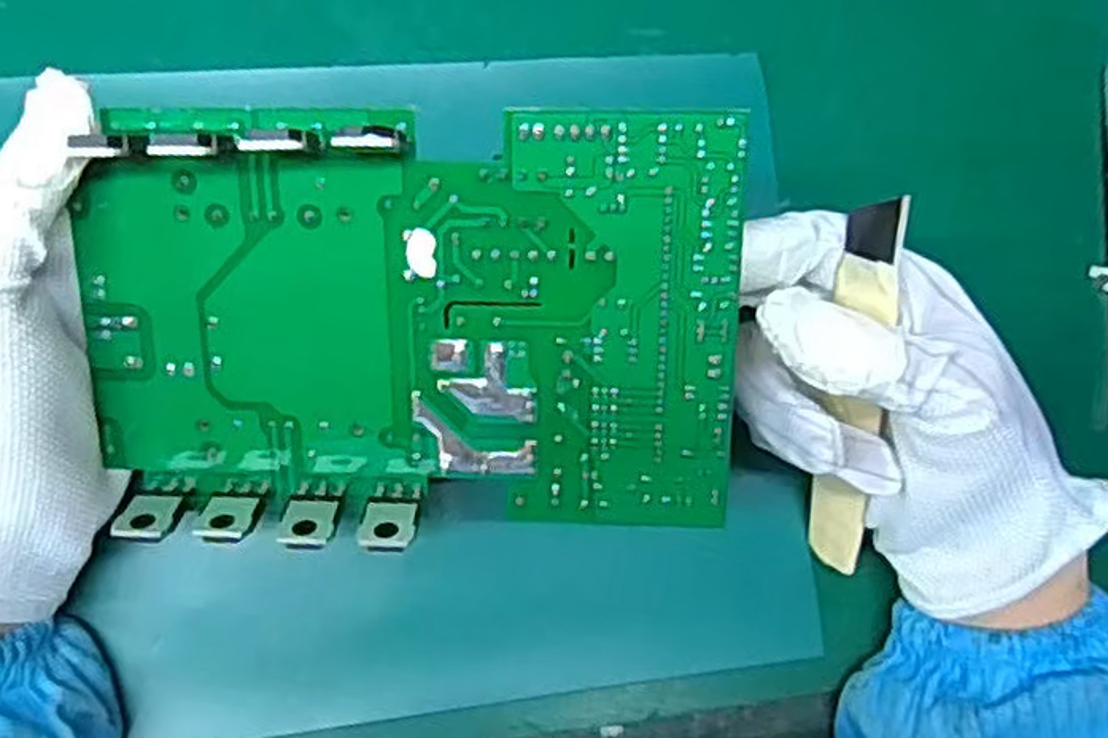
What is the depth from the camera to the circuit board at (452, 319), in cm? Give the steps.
Opposite edges: (80, 294), (736, 311)
True size parallel to the image plane ≈ 17.4 cm
Apparent size = sqrt((736 - 80)^2 + (311 - 294)^2) = 656 px
Focal length ≈ 1040 px
Distance from the camera = focal length * true size / apparent size = 1040 * 17.4 / 656 = 27.6 cm
